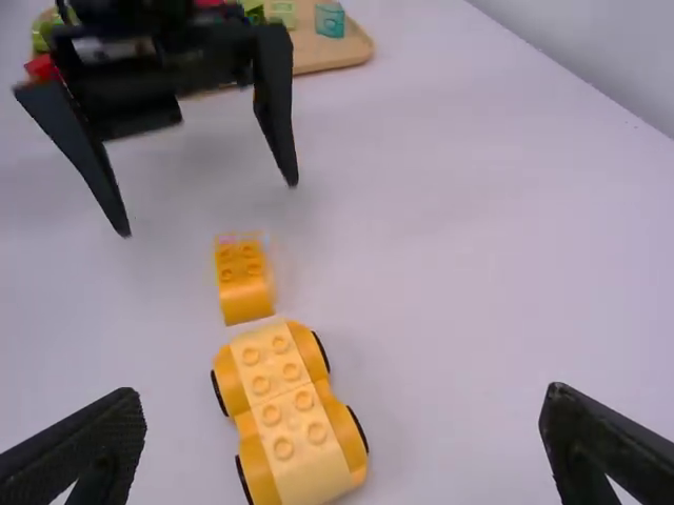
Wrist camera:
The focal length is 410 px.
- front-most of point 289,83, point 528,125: point 289,83
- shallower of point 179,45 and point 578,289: point 179,45
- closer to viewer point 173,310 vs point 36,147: point 173,310
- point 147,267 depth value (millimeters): 292
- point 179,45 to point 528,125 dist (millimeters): 337
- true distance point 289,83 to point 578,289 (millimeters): 235
